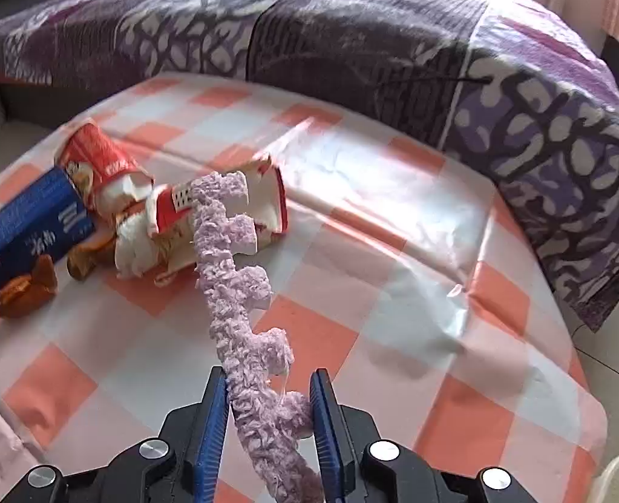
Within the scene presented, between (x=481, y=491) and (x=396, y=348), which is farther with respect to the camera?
(x=396, y=348)

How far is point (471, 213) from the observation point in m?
0.299

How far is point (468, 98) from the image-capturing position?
0.351 m

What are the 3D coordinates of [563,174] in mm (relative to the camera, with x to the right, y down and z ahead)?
(271, -88, 325)

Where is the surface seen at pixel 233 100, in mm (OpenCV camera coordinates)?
(-81, -172, 391)

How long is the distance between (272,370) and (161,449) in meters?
0.051

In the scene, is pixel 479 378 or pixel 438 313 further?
pixel 438 313

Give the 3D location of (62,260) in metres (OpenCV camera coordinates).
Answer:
(-0.189, 0.003, 0.242)

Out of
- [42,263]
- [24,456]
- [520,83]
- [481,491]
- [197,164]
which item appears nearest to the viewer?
[481,491]

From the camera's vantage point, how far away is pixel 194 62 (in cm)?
47.8

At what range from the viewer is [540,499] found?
15.0 centimetres

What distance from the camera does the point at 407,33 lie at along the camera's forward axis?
0.365m

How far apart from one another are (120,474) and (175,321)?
0.535ft

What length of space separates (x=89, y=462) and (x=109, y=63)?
64.9cm

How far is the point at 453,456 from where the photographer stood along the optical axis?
169mm

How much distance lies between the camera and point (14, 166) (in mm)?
326

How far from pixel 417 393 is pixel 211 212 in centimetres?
14.3

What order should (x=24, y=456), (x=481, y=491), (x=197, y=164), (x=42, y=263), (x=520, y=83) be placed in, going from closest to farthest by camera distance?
(x=481, y=491) < (x=24, y=456) < (x=42, y=263) < (x=197, y=164) < (x=520, y=83)

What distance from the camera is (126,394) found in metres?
0.183

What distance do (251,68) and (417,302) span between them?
0.378 meters

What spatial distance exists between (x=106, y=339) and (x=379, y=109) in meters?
0.358

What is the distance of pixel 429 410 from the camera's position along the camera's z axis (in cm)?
18.4

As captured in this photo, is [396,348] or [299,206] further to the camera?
[299,206]
